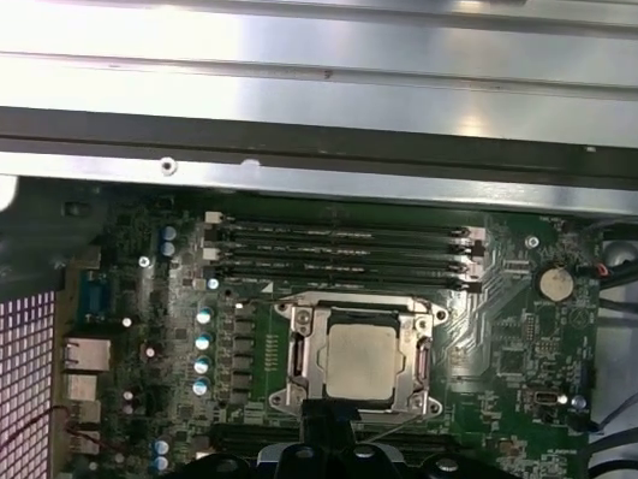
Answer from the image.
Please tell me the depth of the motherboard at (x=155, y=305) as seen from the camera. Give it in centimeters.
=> 27.9
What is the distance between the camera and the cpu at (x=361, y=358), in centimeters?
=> 27.9
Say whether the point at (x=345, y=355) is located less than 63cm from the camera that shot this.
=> Yes.
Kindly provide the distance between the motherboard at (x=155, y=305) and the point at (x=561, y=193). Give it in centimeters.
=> 22.4
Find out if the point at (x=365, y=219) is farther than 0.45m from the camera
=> No.
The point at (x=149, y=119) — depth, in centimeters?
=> 12.9
